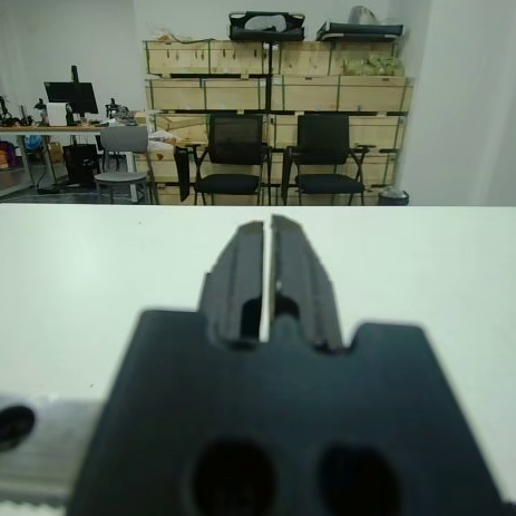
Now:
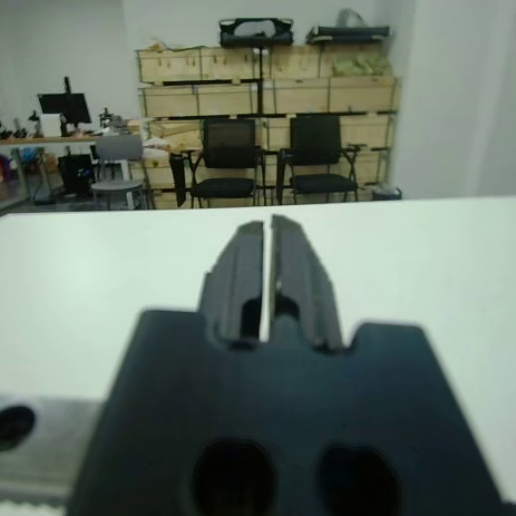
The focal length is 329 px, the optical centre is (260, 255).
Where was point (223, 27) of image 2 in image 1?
[233, 20]
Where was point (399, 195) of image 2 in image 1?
[406, 199]
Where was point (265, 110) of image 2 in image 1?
[273, 107]
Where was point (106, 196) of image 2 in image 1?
[109, 188]
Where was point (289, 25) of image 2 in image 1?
[300, 20]
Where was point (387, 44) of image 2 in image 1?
[399, 43]
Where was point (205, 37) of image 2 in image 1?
[215, 30]
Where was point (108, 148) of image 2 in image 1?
[113, 139]
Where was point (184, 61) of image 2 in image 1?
[193, 54]
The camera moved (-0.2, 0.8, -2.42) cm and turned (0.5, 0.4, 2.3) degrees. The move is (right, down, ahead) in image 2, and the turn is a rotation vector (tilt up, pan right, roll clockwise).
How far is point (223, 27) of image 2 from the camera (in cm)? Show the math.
Match in image 1: (233, 20)
Lens distortion: small
Without the rotation = (233, 20) rotated by (-0.5, -0.4, -2.3) degrees = (222, 25)
Shift in y = 25 - 27 = -2 px, too small to triangulate
Depth ≈ 218.9 cm
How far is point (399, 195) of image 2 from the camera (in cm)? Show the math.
Match in image 1: (406, 199)
Lens distortion: small
Without the rotation = (406, 199) rotated by (-0.5, -0.4, -2.3) degrees = (401, 196)
Shift in x = 401 - 399 = 2 px, too small to triangulate
Depth ≈ 202.3 cm
